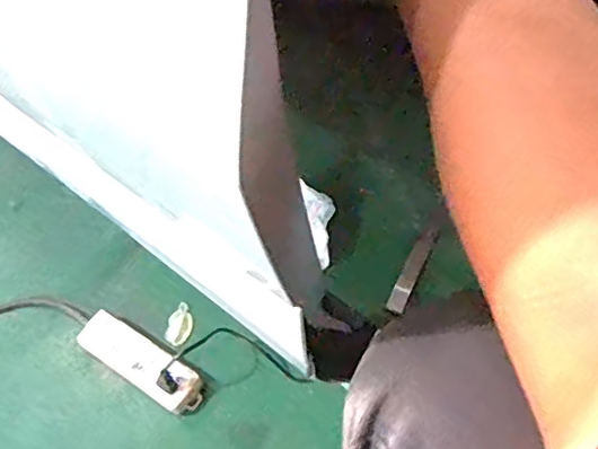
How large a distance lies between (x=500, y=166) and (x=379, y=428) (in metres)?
0.140

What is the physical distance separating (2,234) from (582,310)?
918mm

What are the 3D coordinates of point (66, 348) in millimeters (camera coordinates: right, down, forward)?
(-308, 163, 842)

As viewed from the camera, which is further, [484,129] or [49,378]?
[49,378]

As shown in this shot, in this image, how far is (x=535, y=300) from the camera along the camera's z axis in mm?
269

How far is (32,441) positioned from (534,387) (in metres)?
0.703

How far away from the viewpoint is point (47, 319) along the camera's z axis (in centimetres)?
86.0

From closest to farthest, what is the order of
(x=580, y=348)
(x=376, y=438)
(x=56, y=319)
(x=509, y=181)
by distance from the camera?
(x=580, y=348) → (x=509, y=181) → (x=376, y=438) → (x=56, y=319)

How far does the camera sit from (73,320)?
0.862 m

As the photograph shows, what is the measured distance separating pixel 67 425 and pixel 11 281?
0.880 ft

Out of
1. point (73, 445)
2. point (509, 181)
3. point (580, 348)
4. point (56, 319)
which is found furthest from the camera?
point (56, 319)

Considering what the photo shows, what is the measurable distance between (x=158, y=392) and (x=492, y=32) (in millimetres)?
646

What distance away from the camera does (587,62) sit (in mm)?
267

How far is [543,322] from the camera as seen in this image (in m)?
0.265

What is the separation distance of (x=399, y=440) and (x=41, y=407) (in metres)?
0.641

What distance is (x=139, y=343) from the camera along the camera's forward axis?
81.3 cm

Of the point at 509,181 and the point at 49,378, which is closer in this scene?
the point at 509,181

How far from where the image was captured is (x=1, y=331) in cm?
86.1

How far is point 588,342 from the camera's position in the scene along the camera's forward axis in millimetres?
241

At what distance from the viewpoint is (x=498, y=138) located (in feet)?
0.903

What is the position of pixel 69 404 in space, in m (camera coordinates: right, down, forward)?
(-0.290, 0.227, 0.804)

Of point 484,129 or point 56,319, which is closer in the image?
point 484,129

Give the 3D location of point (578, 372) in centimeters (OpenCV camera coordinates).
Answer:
(10.5, 5.6, 23.8)
